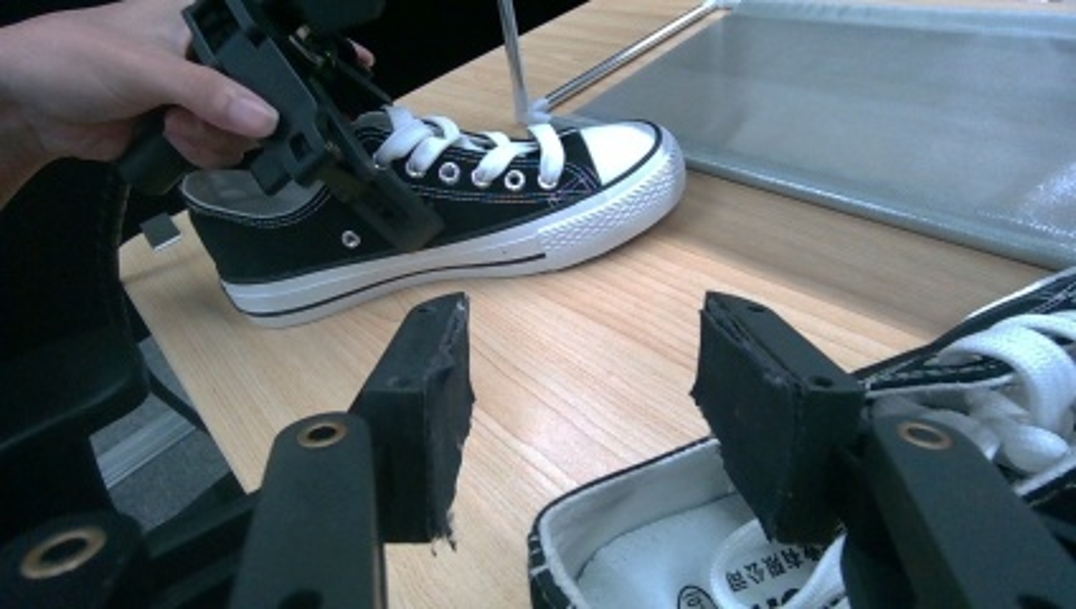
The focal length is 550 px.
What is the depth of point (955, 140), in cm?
29.8
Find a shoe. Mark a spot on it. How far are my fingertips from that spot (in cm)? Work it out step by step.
Where the fingertips would meet: at (580, 336), depth ≈ 11.2 cm
Shoe: at (544, 199), depth ≈ 26.6 cm
Ahead = object depth - fingertip depth = 26.6 - 11.2 = 15.4 cm
Right of the fingertips ≈ -0.5 cm
Down from the fingertips ≈ -5.7 cm
Straight-line distance = sqrt(ahead^2 + right^2 + down^2) = sqrt(15.4^2 + (-0.5)^2 + (-5.7)^2) = 16.4 cm
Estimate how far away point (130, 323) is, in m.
0.365
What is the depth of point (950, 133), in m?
0.304
